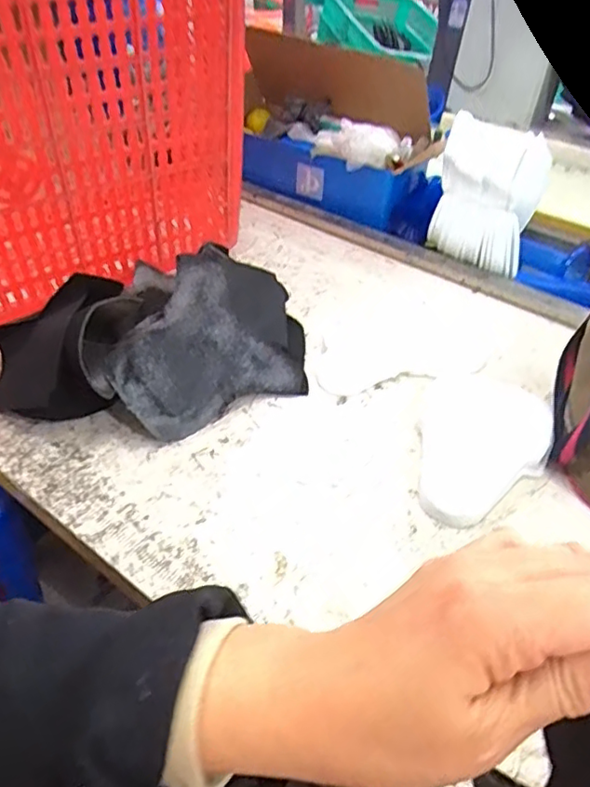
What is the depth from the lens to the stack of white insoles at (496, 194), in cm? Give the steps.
Edges: (507, 127), (462, 261)
True span across the view ≈ 18.2 cm
Span in the image = √((507 - 462)² + (261 - 127)²) = 141 px
Focal length ≈ 590 px
Distance = focal length · true span / span in the image = 590 · 18.2 / 141 = 76.2 cm
